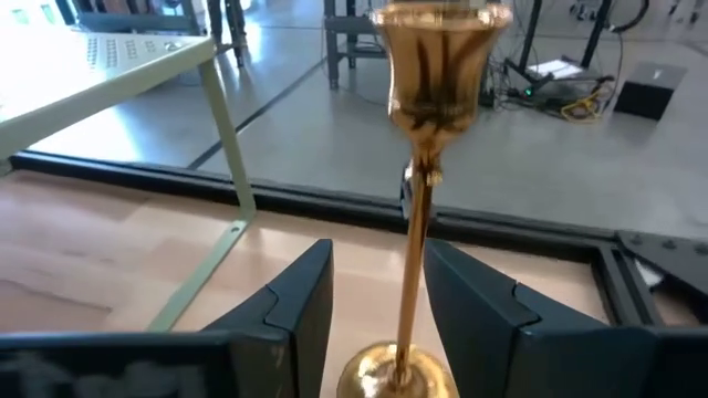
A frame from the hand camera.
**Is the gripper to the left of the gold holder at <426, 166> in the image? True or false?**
true

